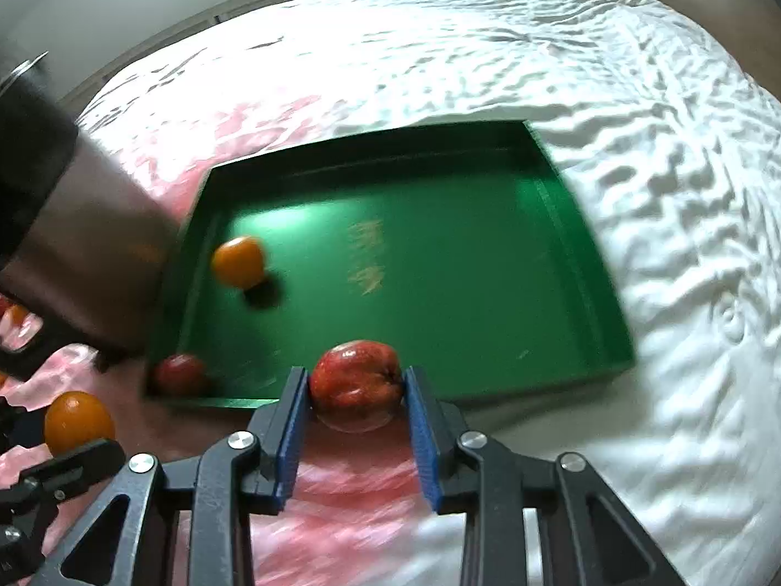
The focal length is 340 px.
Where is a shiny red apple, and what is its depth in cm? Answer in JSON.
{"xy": [355, 384], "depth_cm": 10.6}
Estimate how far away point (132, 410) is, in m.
0.21
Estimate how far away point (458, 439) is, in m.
0.08
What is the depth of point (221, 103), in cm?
41.6
